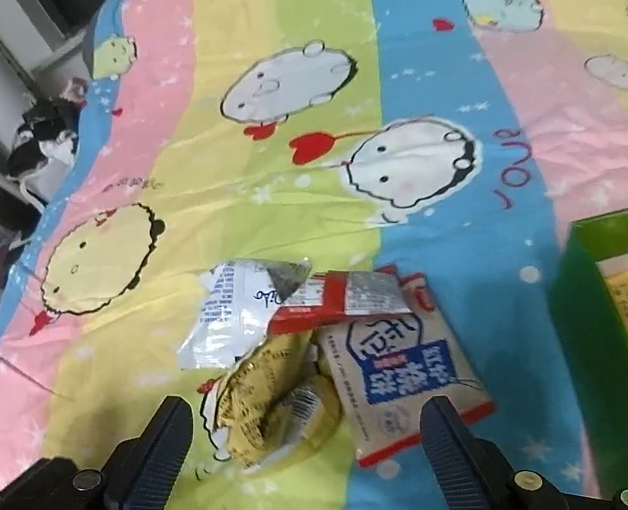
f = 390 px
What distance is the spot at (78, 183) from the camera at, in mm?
441 mm

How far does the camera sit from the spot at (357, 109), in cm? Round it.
35 cm

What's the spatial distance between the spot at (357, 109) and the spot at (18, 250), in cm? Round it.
134 cm

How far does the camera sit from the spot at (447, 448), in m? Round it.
0.09 m

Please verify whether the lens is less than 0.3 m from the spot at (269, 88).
No

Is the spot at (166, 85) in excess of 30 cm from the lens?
Yes

